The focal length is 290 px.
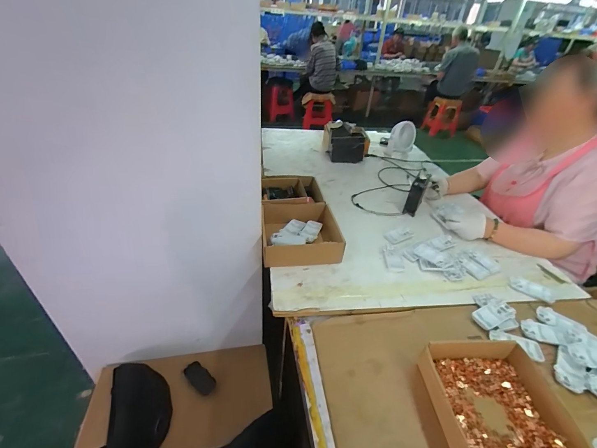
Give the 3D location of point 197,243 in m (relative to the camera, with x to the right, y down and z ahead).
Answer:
(-0.267, 0.053, 0.778)

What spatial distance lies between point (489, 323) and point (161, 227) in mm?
786

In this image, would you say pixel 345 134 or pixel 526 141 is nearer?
pixel 526 141

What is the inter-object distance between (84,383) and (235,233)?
957 mm

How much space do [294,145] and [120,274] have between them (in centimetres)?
92.1

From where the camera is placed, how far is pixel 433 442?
47.0cm

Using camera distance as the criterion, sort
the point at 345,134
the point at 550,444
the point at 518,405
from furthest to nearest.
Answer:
1. the point at 345,134
2. the point at 518,405
3. the point at 550,444

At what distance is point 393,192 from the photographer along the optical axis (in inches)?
43.74

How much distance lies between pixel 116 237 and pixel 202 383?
19.74 inches

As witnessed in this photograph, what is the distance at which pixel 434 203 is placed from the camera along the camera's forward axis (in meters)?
1.05

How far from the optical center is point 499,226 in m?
0.88

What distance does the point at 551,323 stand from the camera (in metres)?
0.65

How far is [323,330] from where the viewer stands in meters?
0.63

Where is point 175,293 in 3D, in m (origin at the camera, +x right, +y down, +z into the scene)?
(-0.348, 0.196, 0.829)

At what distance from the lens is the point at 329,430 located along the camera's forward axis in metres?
0.48

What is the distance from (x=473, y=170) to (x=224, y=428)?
3.932ft

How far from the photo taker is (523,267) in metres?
0.80

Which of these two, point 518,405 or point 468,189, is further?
point 468,189

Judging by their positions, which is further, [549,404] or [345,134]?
[345,134]

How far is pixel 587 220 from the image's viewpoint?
0.79 metres

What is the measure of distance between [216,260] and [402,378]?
0.52 m

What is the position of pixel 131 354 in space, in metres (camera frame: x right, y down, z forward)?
(-0.512, 0.400, 0.901)

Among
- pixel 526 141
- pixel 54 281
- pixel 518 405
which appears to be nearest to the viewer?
pixel 518 405
